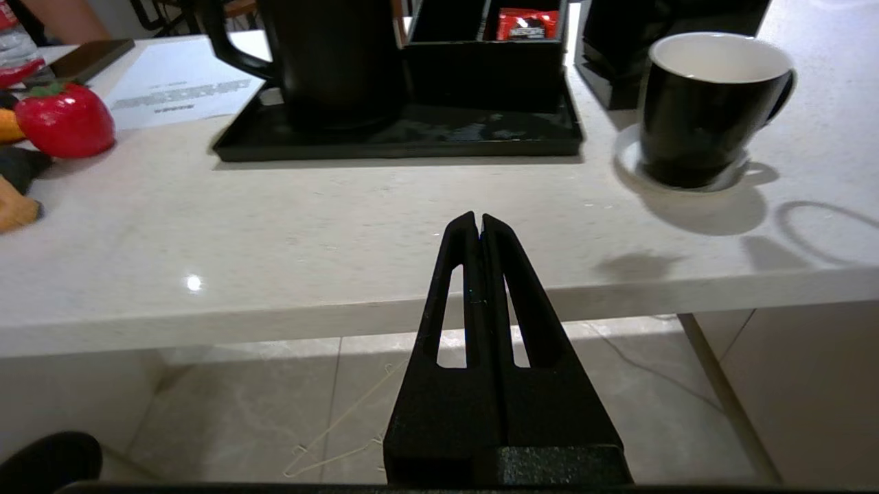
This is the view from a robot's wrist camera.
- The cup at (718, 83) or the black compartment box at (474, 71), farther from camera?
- The black compartment box.
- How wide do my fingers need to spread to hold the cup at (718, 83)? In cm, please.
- ~9.0 cm.
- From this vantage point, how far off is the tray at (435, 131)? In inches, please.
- ~17.7 in.
